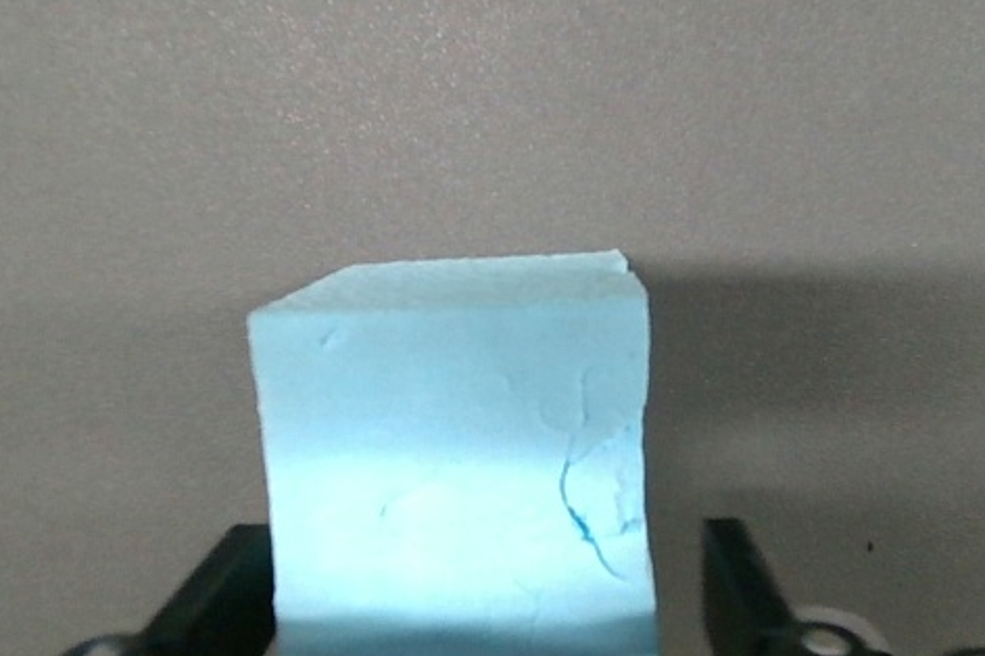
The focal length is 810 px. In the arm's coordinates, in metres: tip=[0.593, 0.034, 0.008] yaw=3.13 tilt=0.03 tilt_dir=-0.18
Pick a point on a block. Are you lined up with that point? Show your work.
Block: pixel (453, 475)
Spot straight below the gripper: (492, 580)
Error right in the picture ≈ 0.001 m
Error up in the picture ≈ 0.039 m
Picture right, in the arm's axes = (cos(yaw), sin(yaw)) = (cos(3.13), sin(3.13)) = (-1.000, 0.012)
Picture up, in the arm's axes = (-sin(yaw), cos(yaw)) = (-0.012, -1.000)
Move = error right × picture right + error up × picture up = 0.001 × (-1.000, 0.012) + 0.039 × (-0.012, -1.000) = (-0.001, -0.039) m
Target = tip + move = (0.593, 0.034) + (-0.001, -0.039) = (0.592, -0.005) m
Distance to move = √((-0.001)² + (-0.039)²) = 0.039 m
Lined up (within 0.02 m)? 0.039 ≥ 0.02, so no
